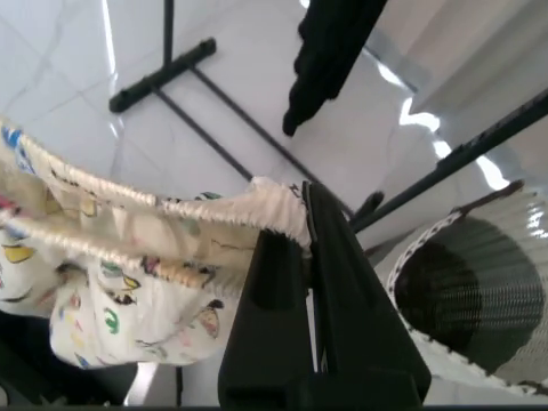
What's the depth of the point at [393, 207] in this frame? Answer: Estimated at 81.7 centimetres.
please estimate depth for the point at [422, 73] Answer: I'd say 123.3 centimetres.
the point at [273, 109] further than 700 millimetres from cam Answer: yes
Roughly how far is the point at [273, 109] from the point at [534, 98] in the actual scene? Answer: Around 76.7 centimetres, point to point.
